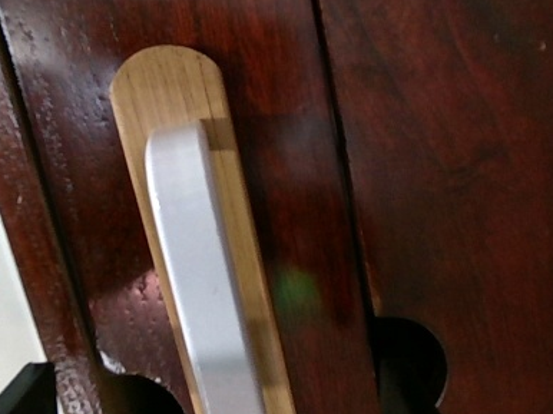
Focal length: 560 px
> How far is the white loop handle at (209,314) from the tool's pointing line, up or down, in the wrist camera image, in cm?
Up: 2.3cm
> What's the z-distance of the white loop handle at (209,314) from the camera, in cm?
12.8cm
